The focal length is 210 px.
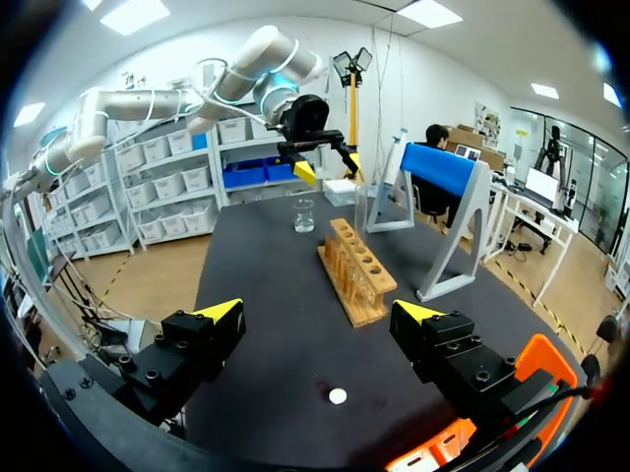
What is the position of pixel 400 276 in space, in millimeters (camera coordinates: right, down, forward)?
(180, 105, 429)

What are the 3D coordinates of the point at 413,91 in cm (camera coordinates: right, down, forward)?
(142.2, -206.5, 238.0)

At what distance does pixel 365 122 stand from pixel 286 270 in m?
2.571

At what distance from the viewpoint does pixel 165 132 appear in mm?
1709

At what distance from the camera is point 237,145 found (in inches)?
67.95

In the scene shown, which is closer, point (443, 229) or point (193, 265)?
point (193, 265)

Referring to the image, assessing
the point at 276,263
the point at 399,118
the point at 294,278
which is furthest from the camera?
the point at 399,118

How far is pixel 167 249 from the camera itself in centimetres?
188.3

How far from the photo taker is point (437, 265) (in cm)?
33.0

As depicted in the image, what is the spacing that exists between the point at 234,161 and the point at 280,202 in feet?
5.858

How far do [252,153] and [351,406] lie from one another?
252.2cm

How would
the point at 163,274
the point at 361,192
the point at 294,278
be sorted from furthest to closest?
the point at 163,274, the point at 294,278, the point at 361,192

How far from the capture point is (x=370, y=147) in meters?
2.609

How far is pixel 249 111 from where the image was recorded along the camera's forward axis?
6.329 ft

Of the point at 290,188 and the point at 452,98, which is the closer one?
the point at 290,188

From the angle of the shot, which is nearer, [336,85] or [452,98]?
[336,85]

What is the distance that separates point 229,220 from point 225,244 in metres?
0.166

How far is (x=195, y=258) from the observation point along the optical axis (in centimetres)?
175.1

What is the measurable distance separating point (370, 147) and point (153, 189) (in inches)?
109.12

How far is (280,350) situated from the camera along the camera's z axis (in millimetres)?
287

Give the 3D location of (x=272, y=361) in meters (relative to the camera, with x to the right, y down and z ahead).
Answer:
(-0.073, 0.205, 0.269)

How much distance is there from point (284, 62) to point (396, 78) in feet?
9.279

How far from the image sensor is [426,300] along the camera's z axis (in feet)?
1.171
